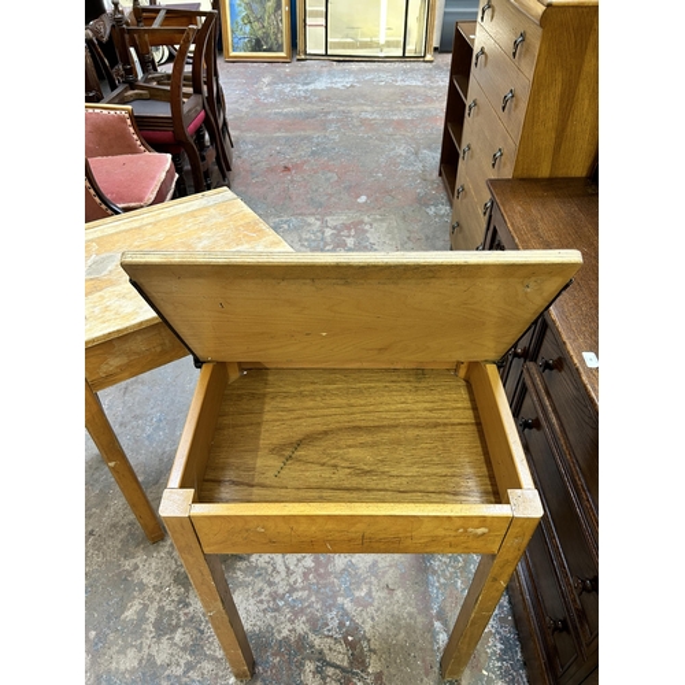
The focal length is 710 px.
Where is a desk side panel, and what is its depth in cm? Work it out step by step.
Position in the image: (350, 528)
Edges: (193, 525), (506, 528)
Size in pixels = √((506 - 193)² + (528 - 525)²) = 313 px
Real size ≈ 45.7 cm
Distance = focal length × real size / size in pixels = 710 × 45.7 / 313 = 103.7 cm
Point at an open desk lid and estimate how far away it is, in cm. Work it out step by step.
Position in the image: (351, 303)
Edges: (150, 303), (556, 295)
Size in pixels = √((556 - 150)² + (303 - 295)²) = 406 px
Real size ≈ 59.6 cm
Distance = focal length × real size / size in pixels = 710 × 59.6 / 406 = 104.2 cm
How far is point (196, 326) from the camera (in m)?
1.110
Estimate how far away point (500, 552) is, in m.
1.068
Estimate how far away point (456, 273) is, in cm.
97.5
